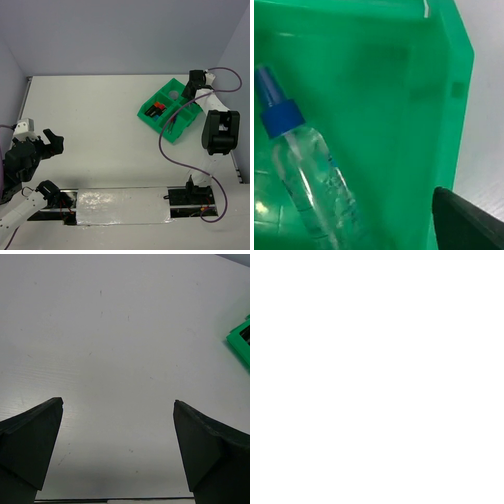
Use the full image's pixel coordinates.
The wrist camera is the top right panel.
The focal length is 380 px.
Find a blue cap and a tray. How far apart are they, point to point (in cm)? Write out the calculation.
Blue cap: at (281, 117), depth: about 21.0 cm
Tray: at (440, 161), depth: about 16.1 cm
Difference in the image plane: about 7.9 cm
Depth difference = 21.0 - 16.1 = 4.9 cm
Straight-line distance = sqrt(difference in the image plane^2 + depth difference^2) = sqrt(7.9^2 + 4.9^2) = 9.3 cm
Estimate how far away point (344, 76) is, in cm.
23.0
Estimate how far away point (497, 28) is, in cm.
23.2
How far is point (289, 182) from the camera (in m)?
0.21
